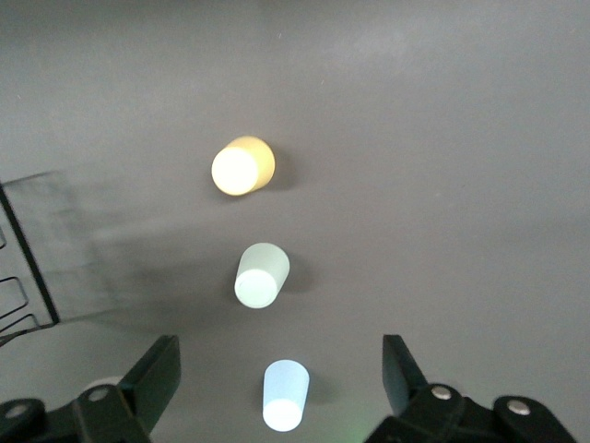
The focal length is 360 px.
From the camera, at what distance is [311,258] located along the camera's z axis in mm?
547

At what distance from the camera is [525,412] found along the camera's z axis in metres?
0.093

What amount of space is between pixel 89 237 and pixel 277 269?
0.302m

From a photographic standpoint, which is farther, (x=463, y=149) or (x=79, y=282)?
(x=79, y=282)

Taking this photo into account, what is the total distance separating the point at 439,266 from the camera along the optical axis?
0.544 meters

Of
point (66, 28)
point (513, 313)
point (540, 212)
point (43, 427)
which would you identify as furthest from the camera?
point (513, 313)

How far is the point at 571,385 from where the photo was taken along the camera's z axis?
1.945 ft

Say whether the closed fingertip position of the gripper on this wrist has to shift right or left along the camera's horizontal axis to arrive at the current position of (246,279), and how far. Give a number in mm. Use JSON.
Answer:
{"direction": "left", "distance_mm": 54}

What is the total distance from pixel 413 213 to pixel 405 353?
41.8 centimetres

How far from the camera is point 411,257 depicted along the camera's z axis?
54.1cm

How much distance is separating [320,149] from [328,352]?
33.0 cm

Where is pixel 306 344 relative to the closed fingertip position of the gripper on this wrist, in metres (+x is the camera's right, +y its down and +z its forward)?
(0.026, 0.141, 0.424)

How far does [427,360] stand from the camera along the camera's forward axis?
0.589 m

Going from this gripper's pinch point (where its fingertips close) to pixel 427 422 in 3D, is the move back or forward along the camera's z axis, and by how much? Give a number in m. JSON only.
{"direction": "back", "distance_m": 0.071}

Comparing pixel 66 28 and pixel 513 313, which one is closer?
pixel 66 28

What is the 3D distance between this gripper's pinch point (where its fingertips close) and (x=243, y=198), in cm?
38.0

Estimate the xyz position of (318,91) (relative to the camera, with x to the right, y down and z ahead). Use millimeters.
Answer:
(28, -177, 482)

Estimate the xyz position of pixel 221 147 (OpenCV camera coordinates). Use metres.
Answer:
(-0.107, -0.107, 0.506)

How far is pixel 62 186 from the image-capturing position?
0.528 meters

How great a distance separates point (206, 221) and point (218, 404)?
335 mm

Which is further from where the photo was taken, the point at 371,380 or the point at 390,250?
the point at 371,380

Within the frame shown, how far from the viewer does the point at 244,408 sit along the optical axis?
0.626 metres

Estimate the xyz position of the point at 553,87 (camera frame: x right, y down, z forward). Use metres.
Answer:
(0.342, -0.181, 0.471)

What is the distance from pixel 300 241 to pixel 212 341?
9.01 inches

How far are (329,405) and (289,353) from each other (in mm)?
124

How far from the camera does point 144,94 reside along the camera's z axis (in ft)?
1.605

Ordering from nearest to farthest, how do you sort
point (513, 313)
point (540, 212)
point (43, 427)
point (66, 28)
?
point (43, 427), point (66, 28), point (540, 212), point (513, 313)
